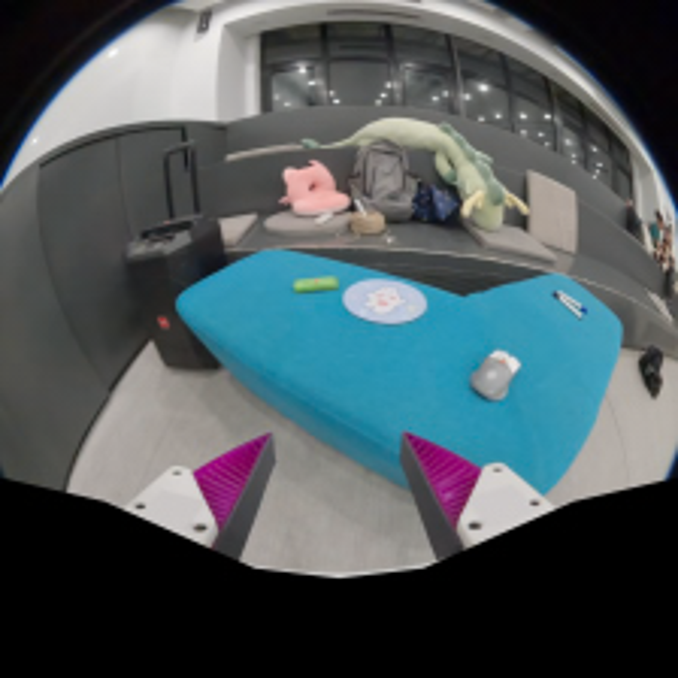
Query: depth check: point (x=528, y=413) vs the round white mouse mat @ (x=379, y=301), which is farther
Result: The round white mouse mat @ (x=379, y=301)
Query: What distance separates the dark bin @ (x=167, y=289) from point (x=289, y=146)?
Result: Approx. 104.7cm
Query: Is the small grey mouse @ (x=497, y=373) in front of point (x=537, y=337), as seen from the camera? (yes/no)
Result: Yes
Query: What's the distance to the teal table @ (x=289, y=358) from the camera position?
Result: Approx. 48.0cm
Query: Is the dark bin @ (x=167, y=289) farther from the camera than point (x=455, y=180), or is it the other way around?
Result: Point (x=455, y=180)
Query: From where this photo was taken, how far away is point (x=228, y=446)?
Result: Approx. 75.3cm
